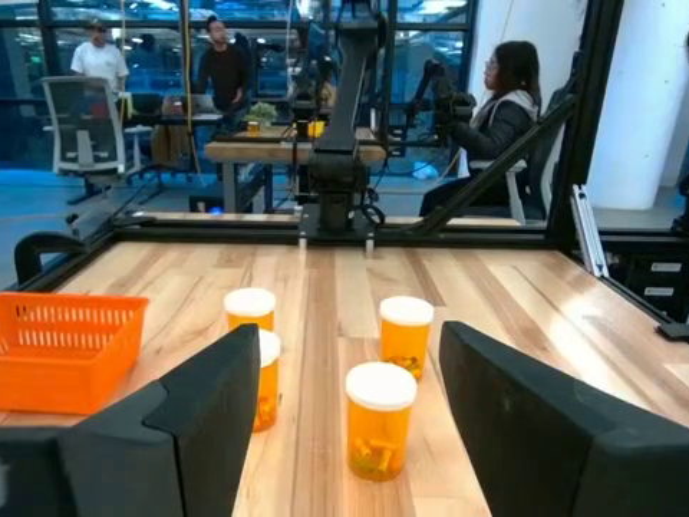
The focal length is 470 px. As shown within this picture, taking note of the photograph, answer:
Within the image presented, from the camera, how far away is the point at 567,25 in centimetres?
360.4

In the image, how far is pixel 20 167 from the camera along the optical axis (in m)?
3.860

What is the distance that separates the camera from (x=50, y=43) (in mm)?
3512

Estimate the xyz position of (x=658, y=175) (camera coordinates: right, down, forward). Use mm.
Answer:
(2342, -618, 3628)

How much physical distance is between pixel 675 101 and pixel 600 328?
3752mm

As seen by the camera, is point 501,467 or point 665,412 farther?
point 665,412

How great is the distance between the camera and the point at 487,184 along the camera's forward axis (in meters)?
0.752

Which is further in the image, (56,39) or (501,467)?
(56,39)

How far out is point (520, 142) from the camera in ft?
2.411

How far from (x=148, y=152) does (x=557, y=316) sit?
11.690ft

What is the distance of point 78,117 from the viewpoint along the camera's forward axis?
304.1 cm

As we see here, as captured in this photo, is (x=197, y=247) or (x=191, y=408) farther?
(x=197, y=247)

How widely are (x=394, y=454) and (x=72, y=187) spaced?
180.62 inches

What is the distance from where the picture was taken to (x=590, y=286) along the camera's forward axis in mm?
643

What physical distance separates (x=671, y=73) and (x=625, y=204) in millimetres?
946

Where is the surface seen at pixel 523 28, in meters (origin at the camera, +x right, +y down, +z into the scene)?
(1.354, -1.755, 3.635)

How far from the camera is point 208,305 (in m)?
0.539

